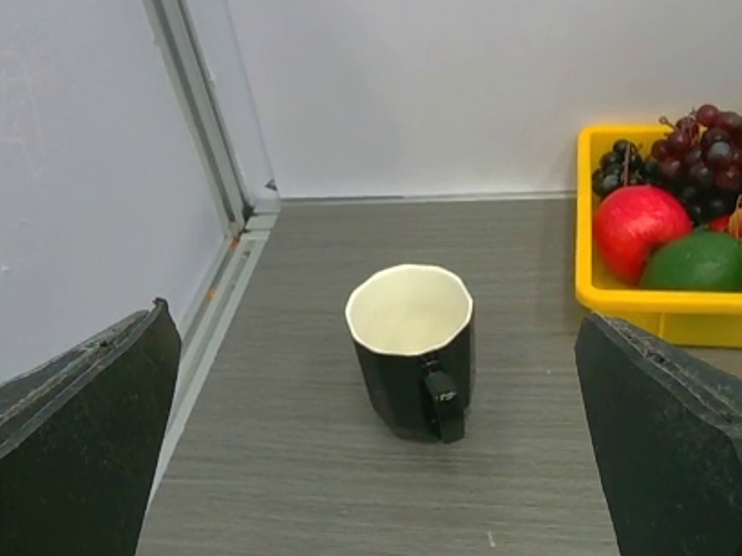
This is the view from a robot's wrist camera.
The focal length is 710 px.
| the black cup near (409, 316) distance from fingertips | 35.5 cm |
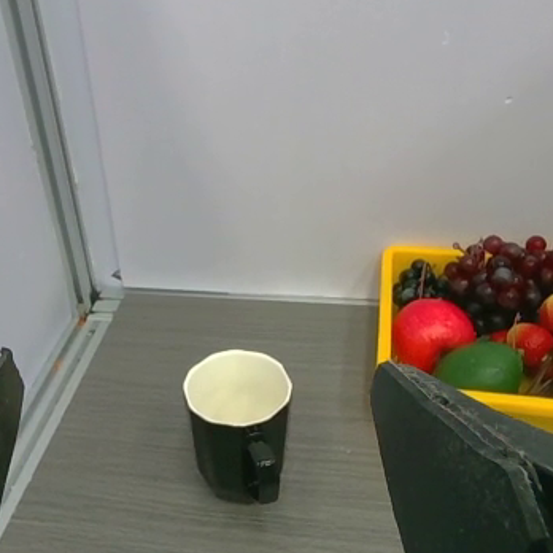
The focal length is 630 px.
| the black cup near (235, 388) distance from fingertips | 37.2 cm |
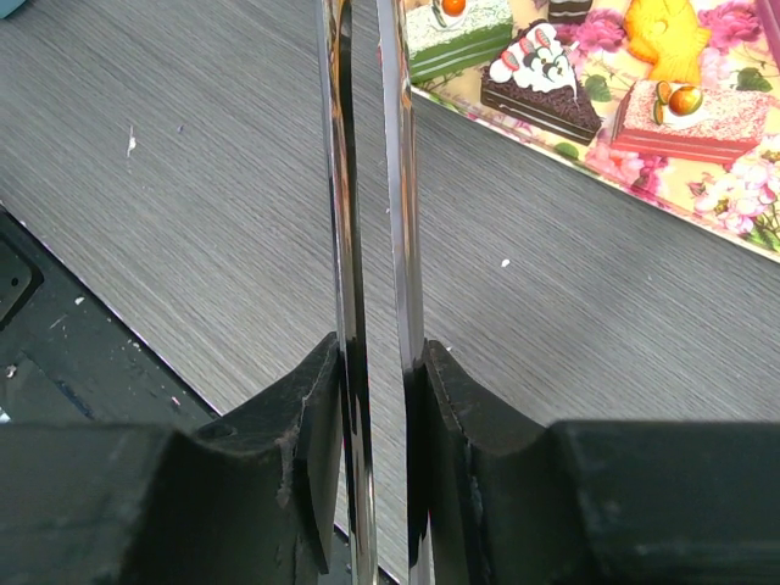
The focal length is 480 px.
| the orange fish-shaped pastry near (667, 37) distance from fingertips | 25.1 cm |
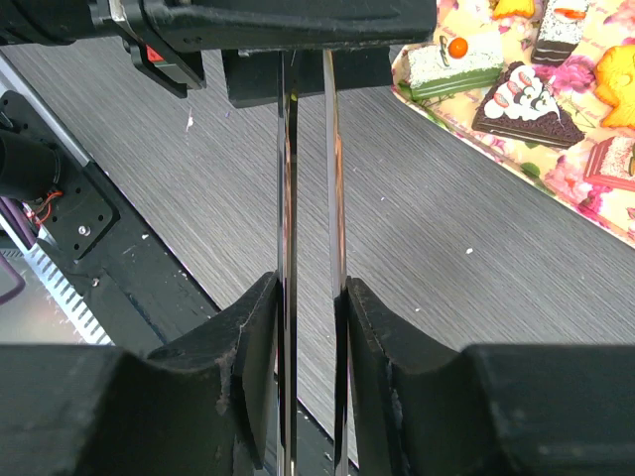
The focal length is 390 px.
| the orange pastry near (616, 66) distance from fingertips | 27.4 cm |
